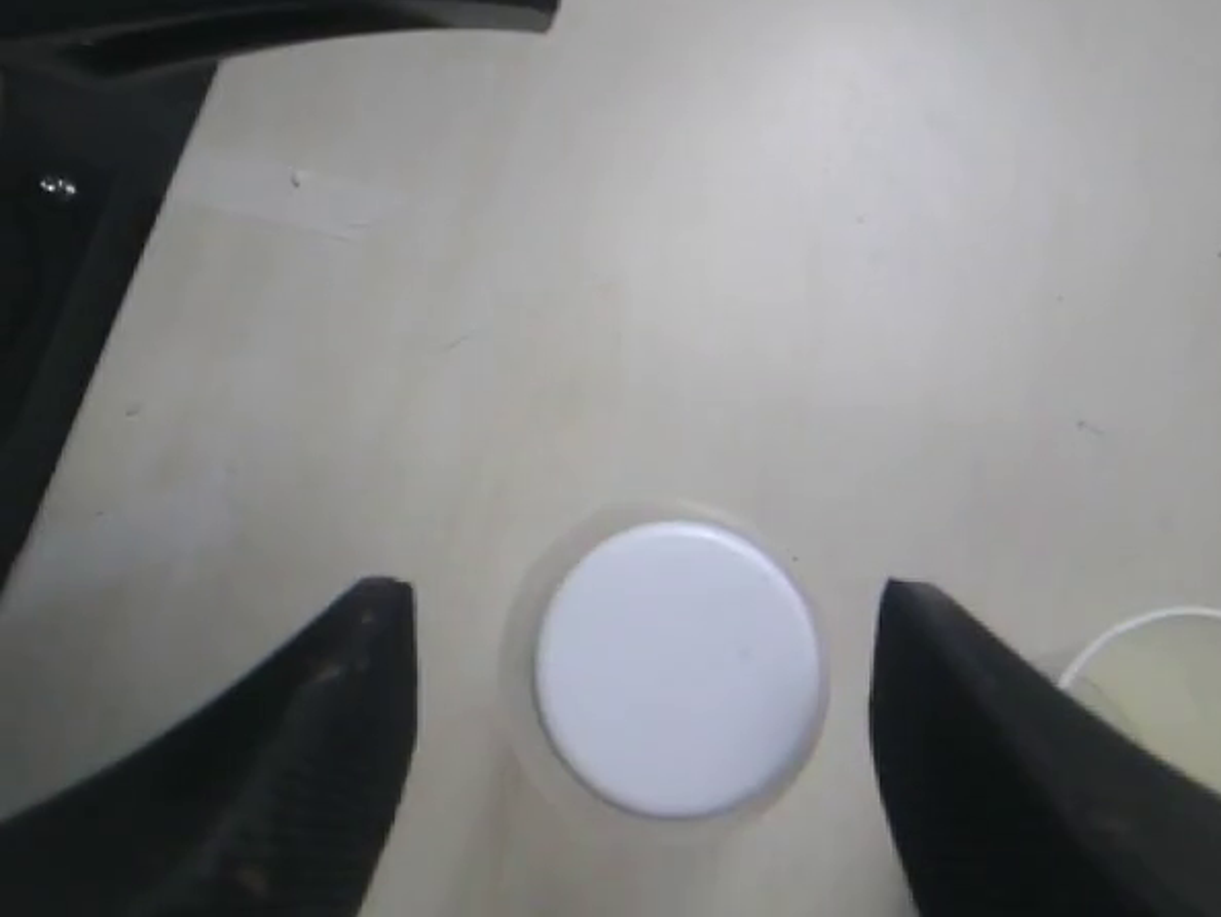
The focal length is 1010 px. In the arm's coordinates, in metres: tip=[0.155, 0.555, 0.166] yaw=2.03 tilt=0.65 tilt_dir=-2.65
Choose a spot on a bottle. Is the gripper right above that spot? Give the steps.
Bottle: at (681, 665)
Going straight down, the gripper lands at: (651, 655)
Offset right in the picture ≈ 0.004 m
Offset up in the picture ≈ -0.002 m
Picture right, in the arm's axes = (cos(yaw), sin(yaw)) = (cos(2.03), sin(2.03)) = (-0.443, 0.896)
Picture up, in the arm's axes = (-sin(yaw), cos(yaw)) = (-0.896, -0.443)
Move = offset right × picture right + offset up × picture up = 0.004 × (-0.443, 0.896) + (-0.002) × (-0.896, -0.443) = (0.000, 0.004) m
New position = tip + move = (0.155, 0.555) + (0.000, 0.004) = (0.155, 0.559) m
Distance to move = √(0.000² + 0.004²) = 0.004 m
Lined up (within 0.02 m)? 0.004 < 0.02, so yes
